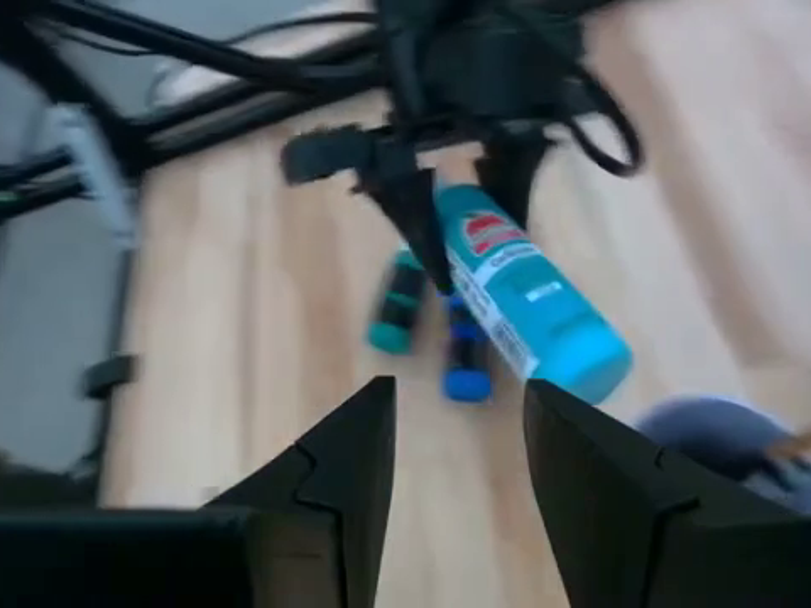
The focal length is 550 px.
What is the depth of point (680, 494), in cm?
6.2
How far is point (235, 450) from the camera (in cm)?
43.7
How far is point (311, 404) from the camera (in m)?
0.435
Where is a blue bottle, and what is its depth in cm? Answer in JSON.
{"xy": [561, 347], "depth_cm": 25.7}
